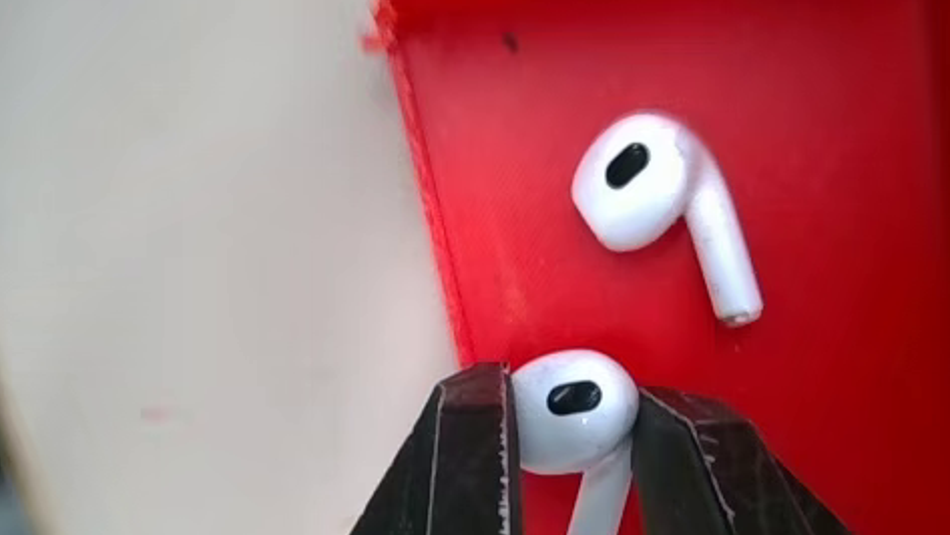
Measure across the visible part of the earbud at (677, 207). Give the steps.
Real span ≈ 2.5 cm
Opposite edges: (589, 150), (748, 253)
Span in pixels = sqrt((748 - 589)^2 + (253 - 150)^2) = 189 px
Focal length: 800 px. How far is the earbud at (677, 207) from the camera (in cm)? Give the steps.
Distance = focal length * real span / span in pixels = 800 * 2.5 / 189 = 10.6 cm
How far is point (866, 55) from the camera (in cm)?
10.1
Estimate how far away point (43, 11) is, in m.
0.109
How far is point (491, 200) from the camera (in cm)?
10.8
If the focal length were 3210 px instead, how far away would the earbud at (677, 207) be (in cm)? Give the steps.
Distance = focal length * real span / span in pixels = 3210 * 2.5 / 189 = 42.5 cm
